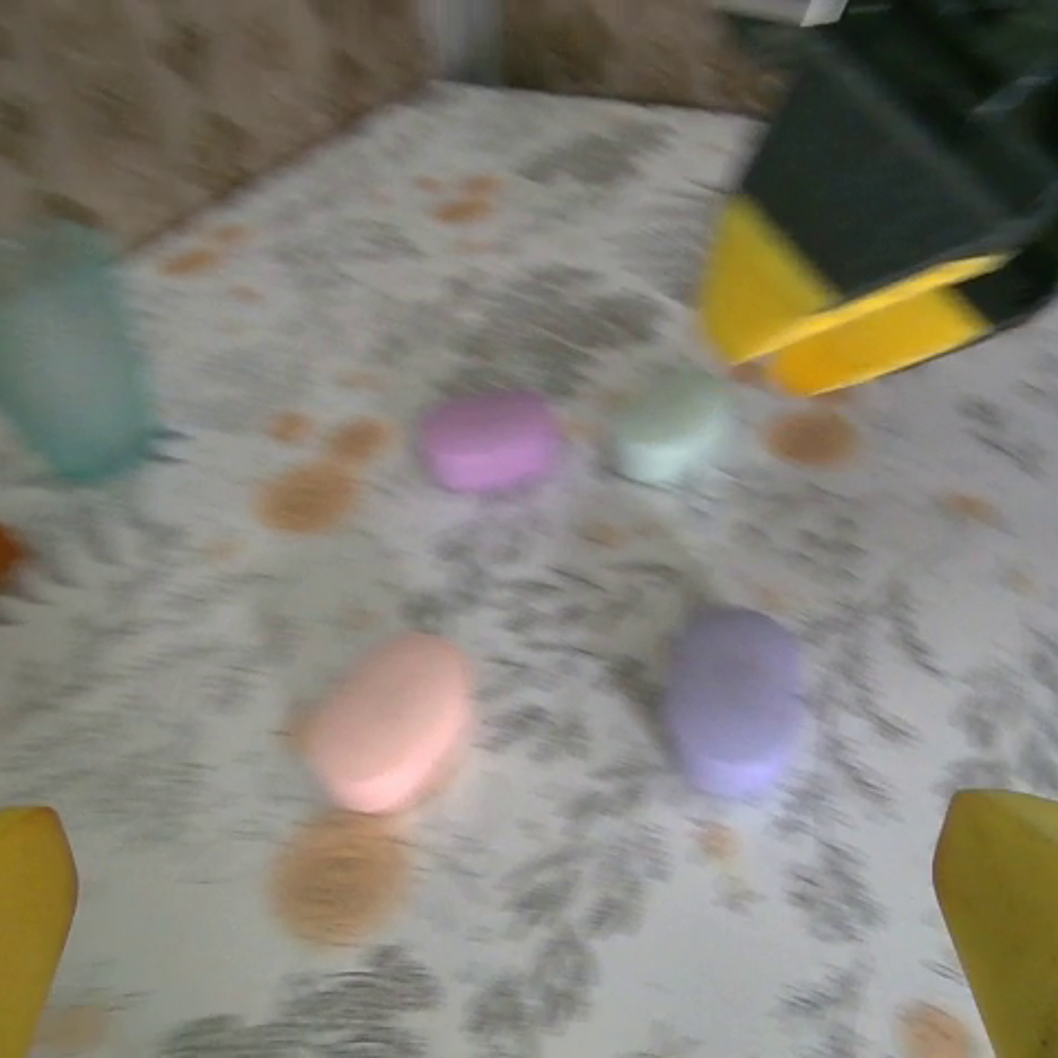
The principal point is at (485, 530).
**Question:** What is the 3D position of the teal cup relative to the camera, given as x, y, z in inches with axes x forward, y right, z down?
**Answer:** (13.0, -6.9, -3.4)

